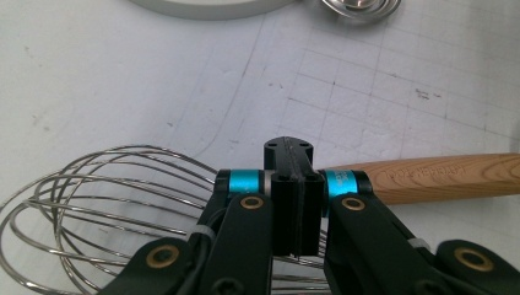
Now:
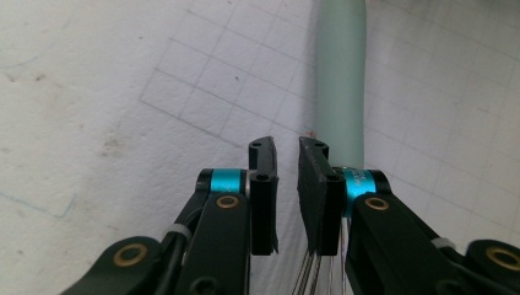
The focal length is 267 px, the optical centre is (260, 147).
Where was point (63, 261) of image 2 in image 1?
out of view
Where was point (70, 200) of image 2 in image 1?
out of view
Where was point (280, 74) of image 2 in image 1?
out of view
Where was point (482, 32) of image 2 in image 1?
out of view
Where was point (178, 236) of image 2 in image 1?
on the gripper
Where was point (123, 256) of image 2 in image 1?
on the gripper
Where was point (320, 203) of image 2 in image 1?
on the gripper
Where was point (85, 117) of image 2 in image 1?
out of view
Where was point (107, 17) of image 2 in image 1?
out of view
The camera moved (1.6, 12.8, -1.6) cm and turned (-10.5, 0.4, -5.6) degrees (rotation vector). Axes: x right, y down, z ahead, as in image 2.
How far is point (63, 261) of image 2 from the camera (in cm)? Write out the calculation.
Same point in image 1: out of view, so can't triangulate
Depth ≈ 13.1 cm
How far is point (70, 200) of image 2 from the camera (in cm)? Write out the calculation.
Same point in image 1: out of view, so can't triangulate
Depth ≈ 13.5 cm
